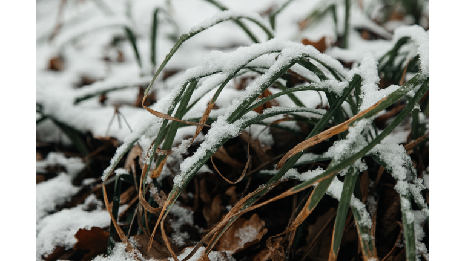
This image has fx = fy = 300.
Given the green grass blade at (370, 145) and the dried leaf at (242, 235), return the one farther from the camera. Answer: dried leaf
